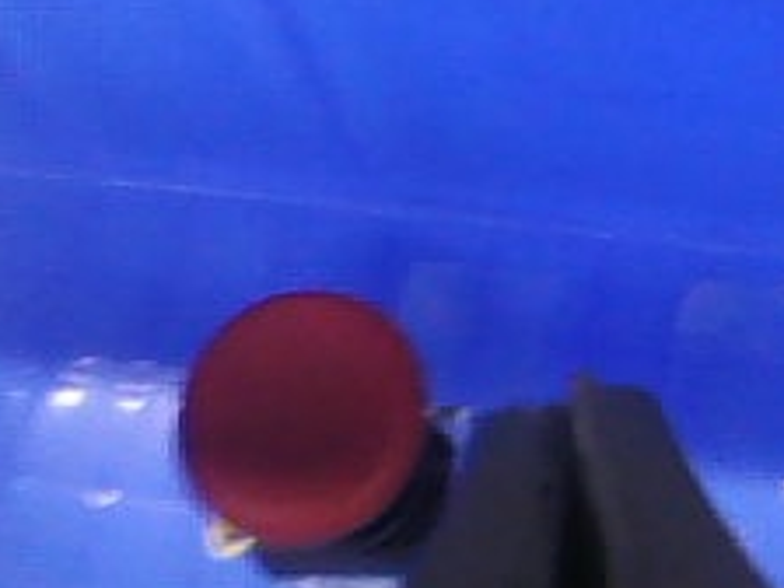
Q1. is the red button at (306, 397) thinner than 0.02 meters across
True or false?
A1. false

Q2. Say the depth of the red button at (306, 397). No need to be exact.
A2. Roughly 0.24 meters from the viewpoint.

